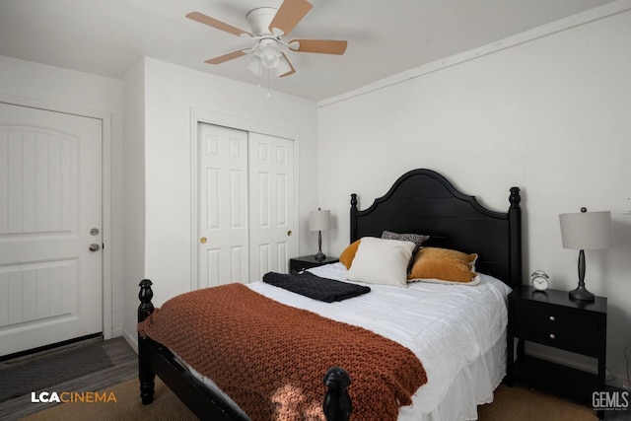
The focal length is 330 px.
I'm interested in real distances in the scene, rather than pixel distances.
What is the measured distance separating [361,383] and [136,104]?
293 centimetres

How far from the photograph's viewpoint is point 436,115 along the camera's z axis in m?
3.07

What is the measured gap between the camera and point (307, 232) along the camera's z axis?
4031 millimetres

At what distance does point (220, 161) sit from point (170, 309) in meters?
1.72

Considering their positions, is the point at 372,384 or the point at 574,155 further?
the point at 574,155

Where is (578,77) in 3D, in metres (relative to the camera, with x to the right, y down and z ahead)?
(1.84, -0.93, 2.32)

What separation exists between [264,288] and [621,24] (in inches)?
116

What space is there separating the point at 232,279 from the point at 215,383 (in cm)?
197

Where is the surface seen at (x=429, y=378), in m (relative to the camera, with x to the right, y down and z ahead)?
(0.47, 0.70, 1.38)

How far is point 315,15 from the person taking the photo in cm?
220

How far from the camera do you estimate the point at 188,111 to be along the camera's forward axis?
9.86 ft

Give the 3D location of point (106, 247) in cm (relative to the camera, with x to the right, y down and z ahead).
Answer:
(-204, 37, 323)

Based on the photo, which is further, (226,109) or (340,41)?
(226,109)

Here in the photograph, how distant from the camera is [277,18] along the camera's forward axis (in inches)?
72.0

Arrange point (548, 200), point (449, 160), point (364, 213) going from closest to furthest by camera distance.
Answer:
point (548, 200)
point (449, 160)
point (364, 213)

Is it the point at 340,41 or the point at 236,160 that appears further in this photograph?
the point at 236,160

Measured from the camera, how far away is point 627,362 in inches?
84.9

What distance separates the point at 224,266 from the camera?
10.8 feet

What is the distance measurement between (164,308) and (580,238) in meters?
2.56

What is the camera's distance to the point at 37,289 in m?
2.90

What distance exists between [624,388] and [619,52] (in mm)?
2191

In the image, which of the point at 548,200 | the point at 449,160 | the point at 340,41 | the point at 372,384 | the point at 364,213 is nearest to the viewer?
the point at 372,384

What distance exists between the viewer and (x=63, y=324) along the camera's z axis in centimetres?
301
